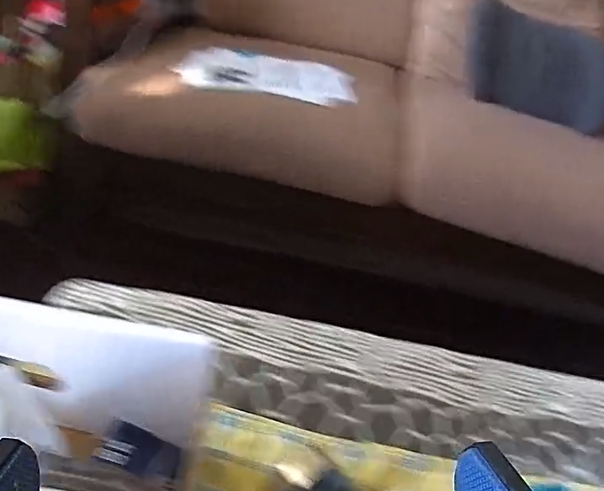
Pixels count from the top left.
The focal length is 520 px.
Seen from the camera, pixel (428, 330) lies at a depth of 105.3 cm.
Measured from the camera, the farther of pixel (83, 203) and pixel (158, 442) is pixel (83, 203).
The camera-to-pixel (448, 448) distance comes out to 36.0 cm.
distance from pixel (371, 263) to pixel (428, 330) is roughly 22.0 cm
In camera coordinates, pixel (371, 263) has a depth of 95.5 cm.
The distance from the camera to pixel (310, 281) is 110.4 cm.
